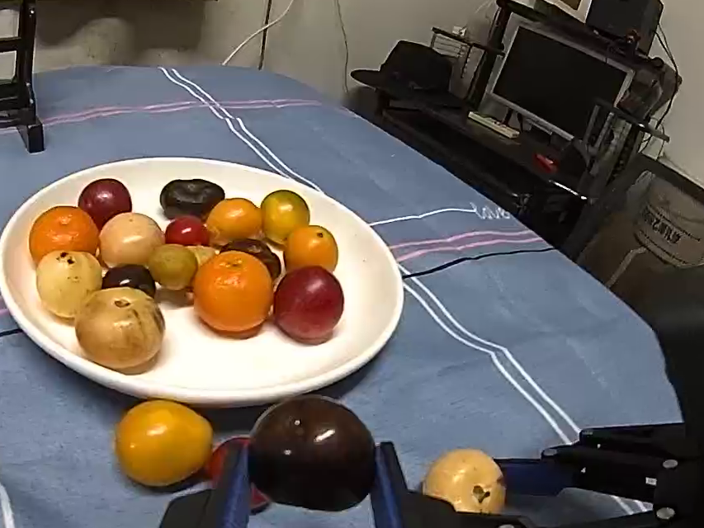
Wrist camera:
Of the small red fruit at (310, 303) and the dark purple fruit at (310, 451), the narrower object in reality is the dark purple fruit.
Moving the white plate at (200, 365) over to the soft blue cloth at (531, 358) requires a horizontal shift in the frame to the right.
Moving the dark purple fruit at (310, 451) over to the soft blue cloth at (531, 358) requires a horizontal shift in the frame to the right.
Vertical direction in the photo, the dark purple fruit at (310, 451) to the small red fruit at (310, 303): up.
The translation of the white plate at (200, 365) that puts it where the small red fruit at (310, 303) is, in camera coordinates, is 5.8 centimetres right, 3.4 centimetres up and 1.4 centimetres forward.
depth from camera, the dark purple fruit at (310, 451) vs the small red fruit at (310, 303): closer
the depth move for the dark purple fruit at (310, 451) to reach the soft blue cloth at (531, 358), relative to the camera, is farther
